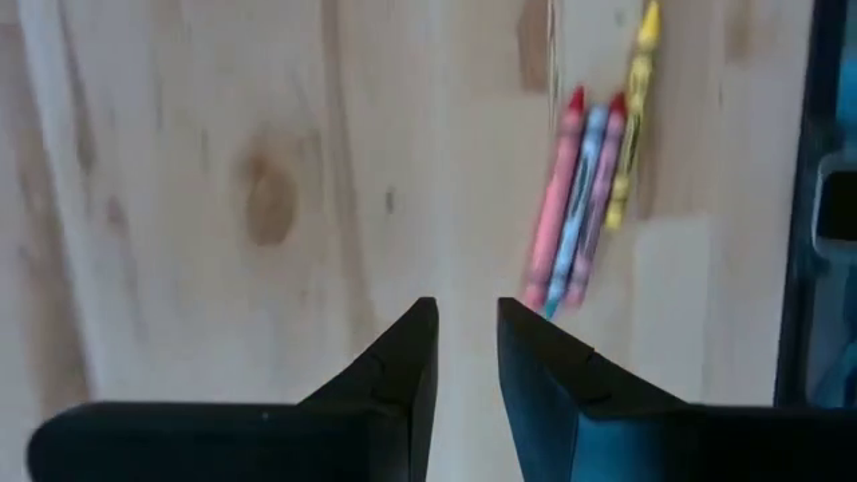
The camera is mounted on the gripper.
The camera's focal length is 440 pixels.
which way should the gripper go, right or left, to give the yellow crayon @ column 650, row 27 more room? left
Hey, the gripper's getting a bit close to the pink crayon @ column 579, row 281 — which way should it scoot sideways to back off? left
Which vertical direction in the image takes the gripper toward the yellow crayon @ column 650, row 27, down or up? up
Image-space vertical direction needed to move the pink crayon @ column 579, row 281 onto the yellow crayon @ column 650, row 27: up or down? up
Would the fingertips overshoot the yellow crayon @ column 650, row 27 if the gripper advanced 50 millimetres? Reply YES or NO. NO.
